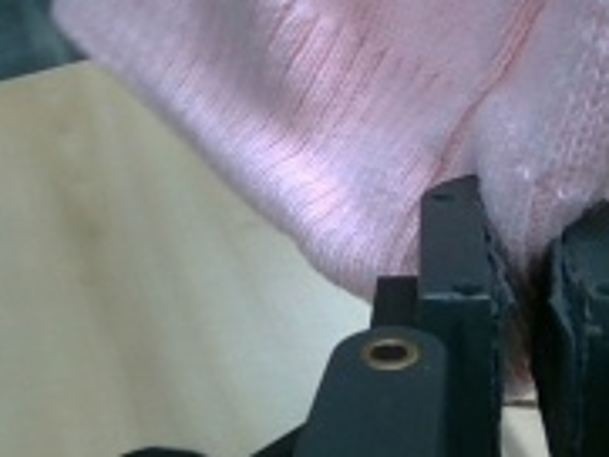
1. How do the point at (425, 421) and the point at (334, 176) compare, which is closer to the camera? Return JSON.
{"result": "point at (425, 421)"}
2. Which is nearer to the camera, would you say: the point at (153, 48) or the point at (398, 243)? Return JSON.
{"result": "point at (398, 243)"}
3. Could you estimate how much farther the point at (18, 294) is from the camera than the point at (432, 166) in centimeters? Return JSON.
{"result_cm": 26.5}
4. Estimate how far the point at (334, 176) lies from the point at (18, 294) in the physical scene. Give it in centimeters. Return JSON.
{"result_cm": 28.8}
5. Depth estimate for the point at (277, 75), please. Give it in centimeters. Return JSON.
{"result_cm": 13.8}
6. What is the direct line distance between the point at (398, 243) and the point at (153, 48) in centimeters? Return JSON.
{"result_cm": 6.4}
